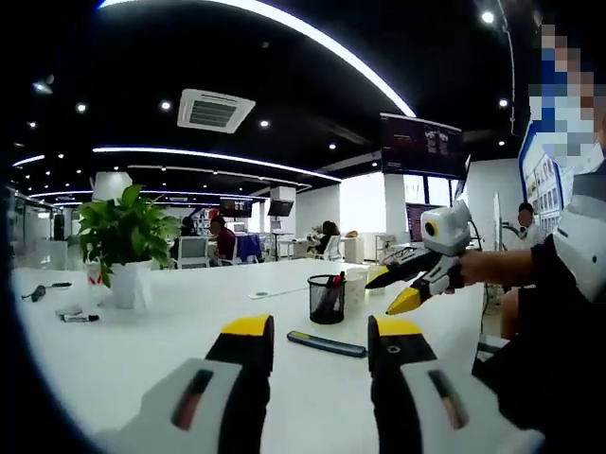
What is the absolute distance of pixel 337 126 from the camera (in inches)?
128.13

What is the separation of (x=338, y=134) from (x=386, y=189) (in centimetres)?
215.7

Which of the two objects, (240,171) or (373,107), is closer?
(373,107)

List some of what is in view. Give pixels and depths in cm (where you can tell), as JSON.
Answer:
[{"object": "dark laser pointer", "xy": [327, 343], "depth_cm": 30.4}, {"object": "potted plant", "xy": [123, 241]}, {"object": "white table", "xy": [189, 330], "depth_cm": 31.5}, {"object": "paper cup", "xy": [357, 284], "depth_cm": 48.5}, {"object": "black mesh pen holder", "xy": [327, 299]}]

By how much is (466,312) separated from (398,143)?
0.910 m

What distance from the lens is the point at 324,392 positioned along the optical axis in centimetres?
19.3

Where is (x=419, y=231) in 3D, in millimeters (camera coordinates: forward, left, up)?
(1002, -572, -8)

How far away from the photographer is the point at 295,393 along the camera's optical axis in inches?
7.47

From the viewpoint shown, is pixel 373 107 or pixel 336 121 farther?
pixel 336 121

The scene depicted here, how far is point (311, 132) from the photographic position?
3482 mm

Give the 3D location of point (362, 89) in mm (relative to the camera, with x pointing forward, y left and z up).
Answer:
(2203, -629, 1938)

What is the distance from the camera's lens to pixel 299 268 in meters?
1.078

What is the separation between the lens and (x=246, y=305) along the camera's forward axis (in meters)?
0.508

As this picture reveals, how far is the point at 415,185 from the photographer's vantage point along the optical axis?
4.401 m

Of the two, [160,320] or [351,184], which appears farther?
[351,184]

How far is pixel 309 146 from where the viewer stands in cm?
409.4

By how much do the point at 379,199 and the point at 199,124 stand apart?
449.8 centimetres

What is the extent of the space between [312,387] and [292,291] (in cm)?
45.4
